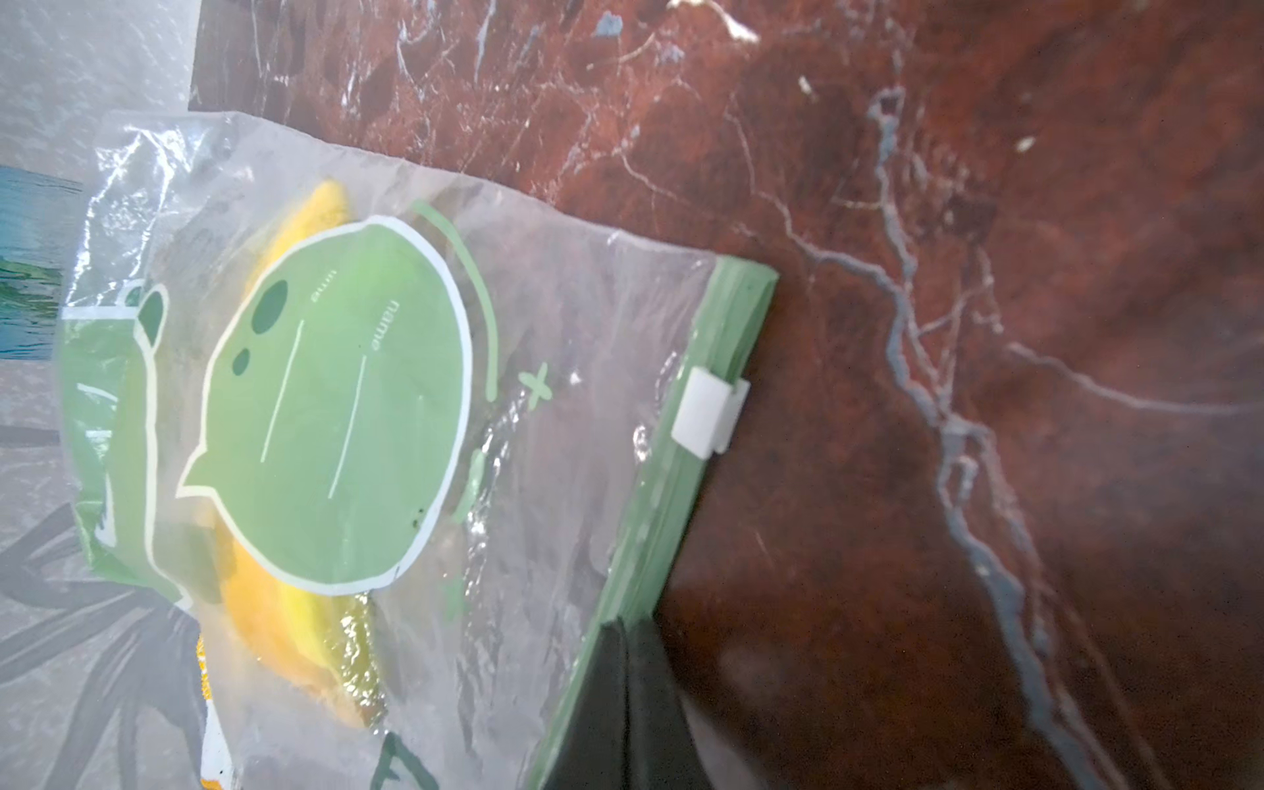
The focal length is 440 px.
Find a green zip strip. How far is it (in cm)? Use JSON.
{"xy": [726, 322], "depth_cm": 8.2}
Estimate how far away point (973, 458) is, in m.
0.063
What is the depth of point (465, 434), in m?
0.118
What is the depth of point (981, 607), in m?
0.062
